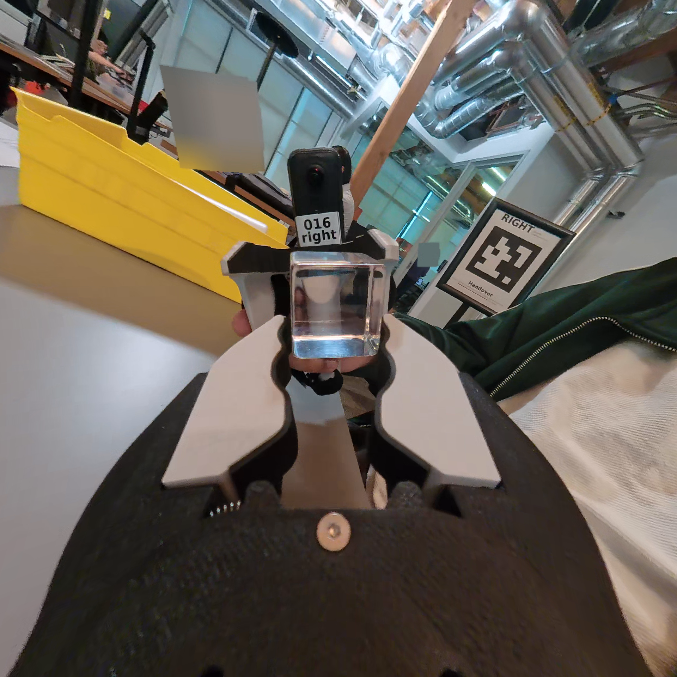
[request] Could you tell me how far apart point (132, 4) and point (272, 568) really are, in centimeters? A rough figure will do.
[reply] Straight line: 673 cm.
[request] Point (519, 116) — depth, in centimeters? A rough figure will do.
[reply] That's 298 cm.
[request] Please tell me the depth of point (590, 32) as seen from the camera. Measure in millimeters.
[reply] 1906 mm from the camera.
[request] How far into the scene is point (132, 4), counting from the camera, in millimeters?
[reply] Close to 3949 mm.
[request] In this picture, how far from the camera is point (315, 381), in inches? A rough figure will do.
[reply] Point (315, 381) sits about 10 in away.
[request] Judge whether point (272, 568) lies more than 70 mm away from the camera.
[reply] no
